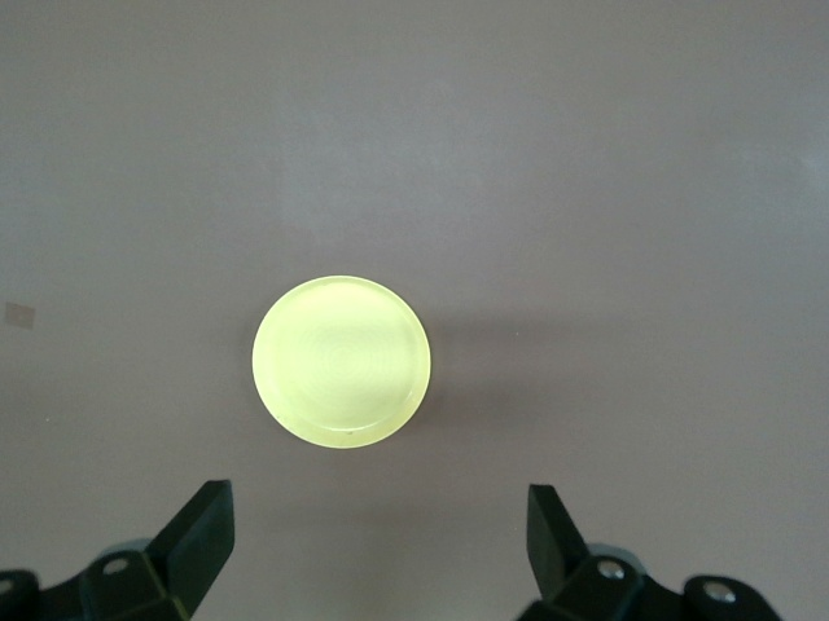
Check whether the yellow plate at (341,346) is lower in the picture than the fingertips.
No.
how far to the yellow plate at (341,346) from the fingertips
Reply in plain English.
Straight-line range from the fingertips to the yellow plate: 15.0 inches.
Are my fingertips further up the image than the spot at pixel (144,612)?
Yes.
